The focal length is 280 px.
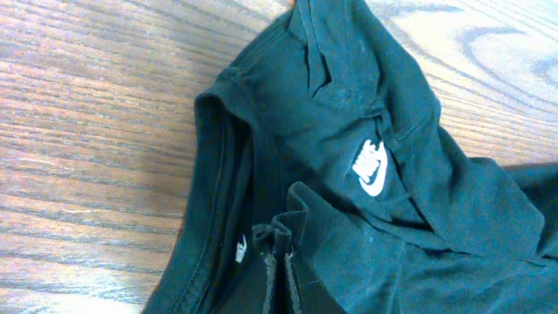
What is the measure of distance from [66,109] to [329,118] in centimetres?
15.3

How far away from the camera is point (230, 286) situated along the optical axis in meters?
0.155

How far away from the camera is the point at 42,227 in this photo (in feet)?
0.445

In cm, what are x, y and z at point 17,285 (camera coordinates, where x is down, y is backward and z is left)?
(5.8, -12.8, 12.1)

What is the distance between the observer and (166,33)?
17.5 cm

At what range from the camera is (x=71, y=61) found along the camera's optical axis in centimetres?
15.5

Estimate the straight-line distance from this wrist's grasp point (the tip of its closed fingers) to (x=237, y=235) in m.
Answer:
0.070

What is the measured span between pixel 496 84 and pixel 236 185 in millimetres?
270

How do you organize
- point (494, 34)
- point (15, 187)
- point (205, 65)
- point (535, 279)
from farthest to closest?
point (494, 34) → point (535, 279) → point (205, 65) → point (15, 187)

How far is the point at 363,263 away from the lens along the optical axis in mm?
174

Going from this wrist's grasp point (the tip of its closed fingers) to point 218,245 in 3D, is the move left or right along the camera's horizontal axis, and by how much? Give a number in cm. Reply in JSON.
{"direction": "left", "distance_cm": 3.4}

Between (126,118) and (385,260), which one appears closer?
(126,118)

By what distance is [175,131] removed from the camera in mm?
165

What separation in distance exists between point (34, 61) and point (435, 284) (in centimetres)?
27.7

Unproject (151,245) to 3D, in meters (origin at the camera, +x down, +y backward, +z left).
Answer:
(0.046, -0.149, 0.069)

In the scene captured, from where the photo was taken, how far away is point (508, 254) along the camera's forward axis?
0.639 ft

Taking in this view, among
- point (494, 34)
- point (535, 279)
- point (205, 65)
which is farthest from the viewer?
point (494, 34)

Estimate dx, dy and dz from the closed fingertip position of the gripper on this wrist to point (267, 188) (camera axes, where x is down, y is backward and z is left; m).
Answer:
(-0.015, -0.072, 0.008)

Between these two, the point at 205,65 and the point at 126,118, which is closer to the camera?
the point at 126,118

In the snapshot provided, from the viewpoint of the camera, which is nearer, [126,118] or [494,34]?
[126,118]

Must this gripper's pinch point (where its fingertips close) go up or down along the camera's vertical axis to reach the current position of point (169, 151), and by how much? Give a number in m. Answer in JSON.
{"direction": "up", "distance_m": 0.037}

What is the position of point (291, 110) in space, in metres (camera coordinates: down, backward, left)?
(-0.031, -0.186, -0.007)

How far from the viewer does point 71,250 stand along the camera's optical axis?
13.7 cm

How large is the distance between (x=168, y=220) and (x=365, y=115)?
0.144 meters

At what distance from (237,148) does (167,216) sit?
2.13 inches

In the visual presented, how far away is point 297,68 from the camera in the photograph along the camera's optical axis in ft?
0.630

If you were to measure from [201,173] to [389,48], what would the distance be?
14.3 centimetres
